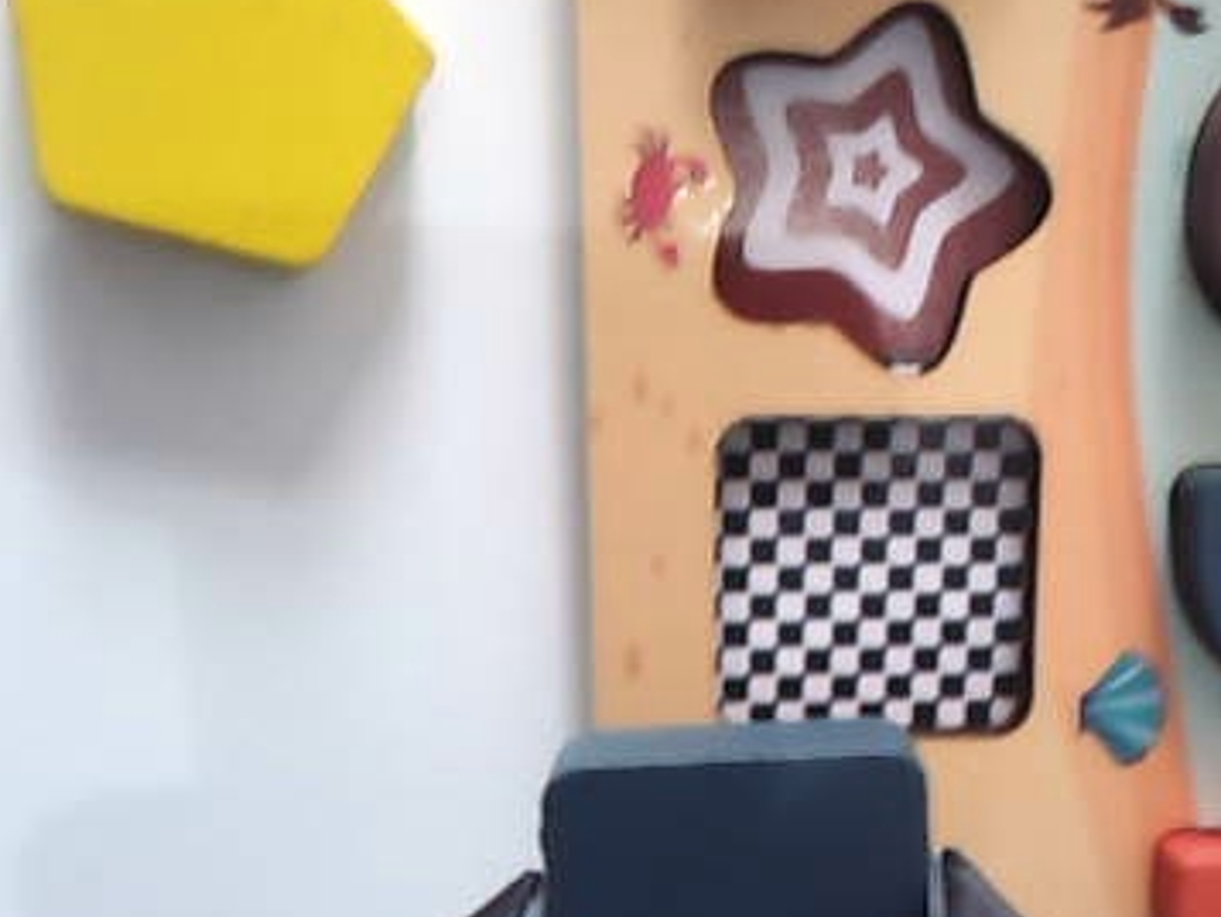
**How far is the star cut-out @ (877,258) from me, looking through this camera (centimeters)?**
It's about 17 centimeters away.

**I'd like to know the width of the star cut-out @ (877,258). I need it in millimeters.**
Approximately 34 millimeters.

